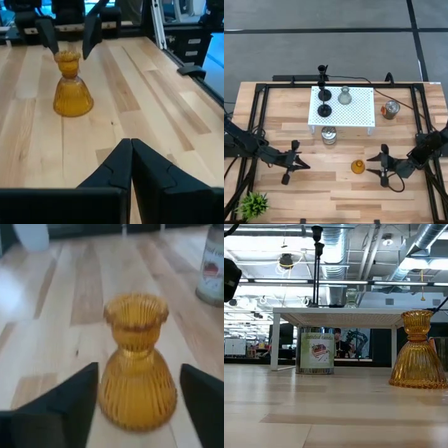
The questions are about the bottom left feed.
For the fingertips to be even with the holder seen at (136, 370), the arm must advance 19 mm.
